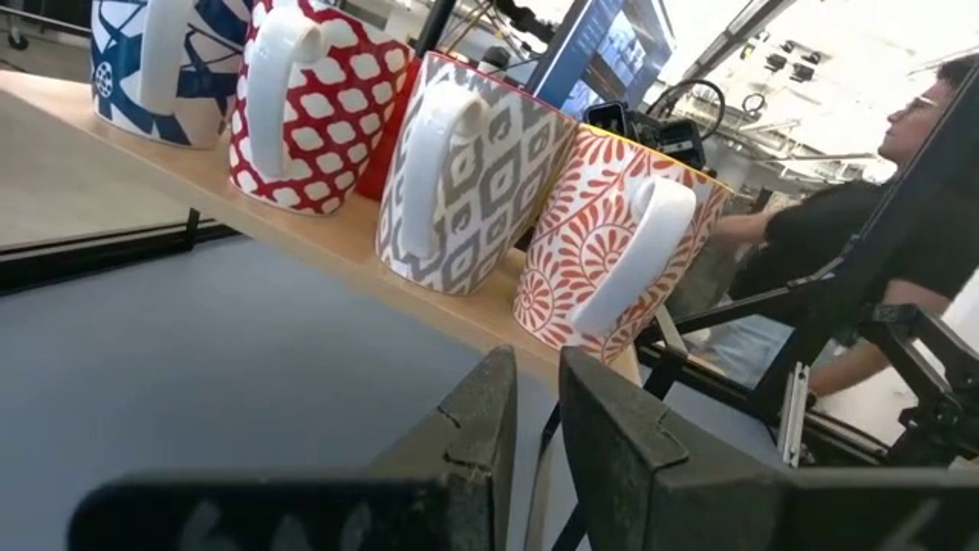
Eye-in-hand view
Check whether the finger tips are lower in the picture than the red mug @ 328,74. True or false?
True.
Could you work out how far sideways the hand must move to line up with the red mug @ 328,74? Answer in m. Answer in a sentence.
The lateral move that lines the hand up with the red mug @ 328,74 is 0.093 m left.
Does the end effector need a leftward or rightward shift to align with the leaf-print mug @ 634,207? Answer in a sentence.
Aligning the TCP with the leaf-print mug @ 634,207 requires a shift to the right.
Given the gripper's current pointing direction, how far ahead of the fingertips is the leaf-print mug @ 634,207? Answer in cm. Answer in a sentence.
The remaining forward travel before the fingers are even with the leaf-print mug @ 634,207 is 12.0 cm.
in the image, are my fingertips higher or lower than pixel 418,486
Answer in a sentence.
In the image, the fingertips appear higher than pixel 418,486.
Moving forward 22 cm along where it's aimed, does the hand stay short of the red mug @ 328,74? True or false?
False.
